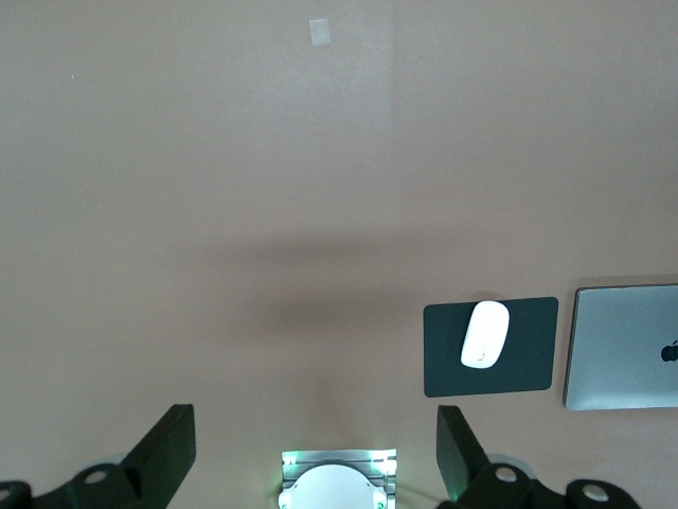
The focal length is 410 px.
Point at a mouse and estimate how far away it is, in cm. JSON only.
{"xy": [485, 334], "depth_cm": 62.4}
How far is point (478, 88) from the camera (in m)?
0.537
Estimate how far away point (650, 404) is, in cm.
67.5
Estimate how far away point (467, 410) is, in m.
0.679
